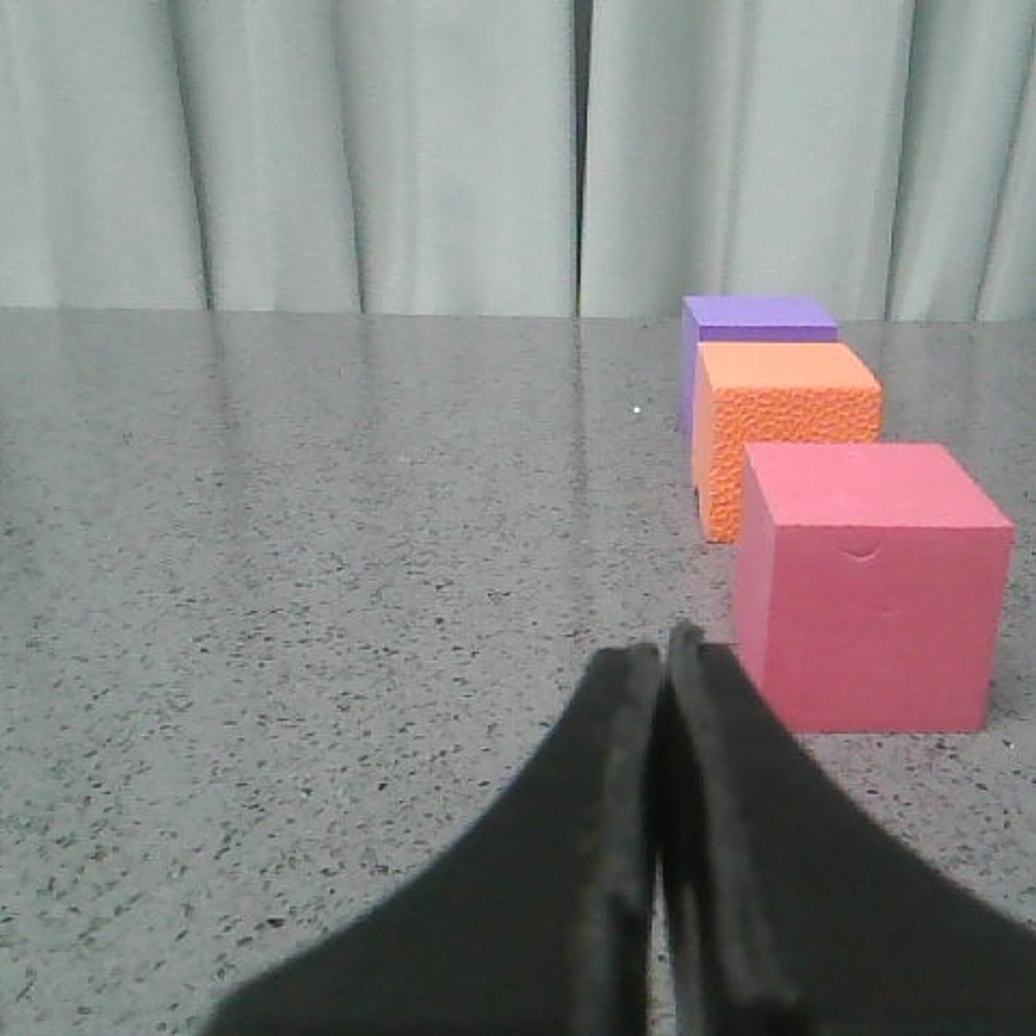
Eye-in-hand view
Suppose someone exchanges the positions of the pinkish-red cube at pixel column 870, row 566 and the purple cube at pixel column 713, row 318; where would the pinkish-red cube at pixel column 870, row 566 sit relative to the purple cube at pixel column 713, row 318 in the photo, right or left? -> left
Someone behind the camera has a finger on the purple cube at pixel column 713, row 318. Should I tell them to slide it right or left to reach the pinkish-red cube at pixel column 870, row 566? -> right
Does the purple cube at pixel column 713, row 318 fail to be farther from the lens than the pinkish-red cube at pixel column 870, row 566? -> no
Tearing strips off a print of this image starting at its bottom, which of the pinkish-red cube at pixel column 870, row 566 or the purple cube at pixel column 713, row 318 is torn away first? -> the pinkish-red cube
